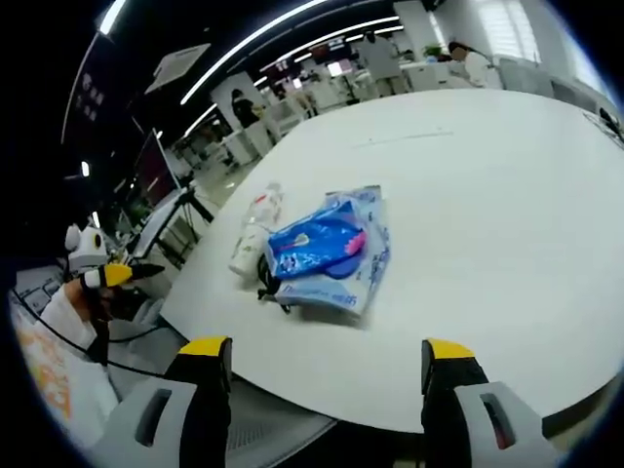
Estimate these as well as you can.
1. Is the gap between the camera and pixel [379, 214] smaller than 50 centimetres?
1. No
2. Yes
2
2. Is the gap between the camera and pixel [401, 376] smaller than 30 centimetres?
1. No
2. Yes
2
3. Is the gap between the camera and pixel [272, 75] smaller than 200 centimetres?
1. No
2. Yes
1
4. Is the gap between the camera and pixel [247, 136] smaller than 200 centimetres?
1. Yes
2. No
2
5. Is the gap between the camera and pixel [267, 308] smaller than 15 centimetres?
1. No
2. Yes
1
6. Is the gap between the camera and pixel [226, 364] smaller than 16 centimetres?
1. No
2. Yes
2
